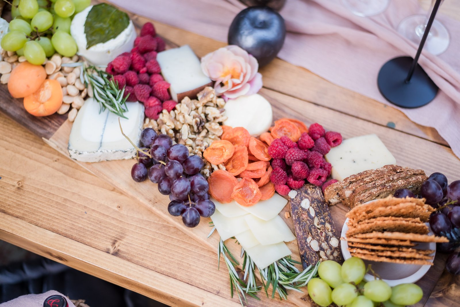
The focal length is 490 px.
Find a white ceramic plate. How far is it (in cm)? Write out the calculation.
Pixel: (392, 268)
Edges: (342, 252), (426, 273)
Span in pixels = √((426 - 342)² + (273 - 252)²) = 87 px
True span ≈ 9.3 cm
Depth = focal length · true span / span in pixels = 490 · 9.3 / 87 = 52.4 cm
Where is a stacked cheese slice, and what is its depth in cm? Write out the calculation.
Pixel: (256, 228)
Edges: (212, 201), (289, 250)
Span in pixels = √((289 - 212)² + (250 - 201)²) = 91 px
True span ≈ 10.7 cm
Depth = focal length · true span / span in pixels = 490 · 10.7 / 91 = 57.6 cm
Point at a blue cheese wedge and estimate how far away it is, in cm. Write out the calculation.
Pixel: (104, 133)
Edges: (68, 144), (143, 120)
Span in pixels = √((143 - 68)² + (144 - 120)²) = 79 px
True span ≈ 9.7 cm
Depth = focal length · true span / span in pixels = 490 · 9.7 / 79 = 60.2 cm
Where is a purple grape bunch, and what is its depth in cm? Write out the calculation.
Pixel: (174, 176)
Edges: (141, 133), (205, 217)
Span in pixels = √((205 - 141)² + (217 - 133)²) = 106 px
True span ≈ 12.3 cm
Depth = focal length · true span / span in pixels = 490 · 12.3 / 106 = 56.9 cm
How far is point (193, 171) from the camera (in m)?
0.57
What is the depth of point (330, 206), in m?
0.59
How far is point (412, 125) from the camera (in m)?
0.66
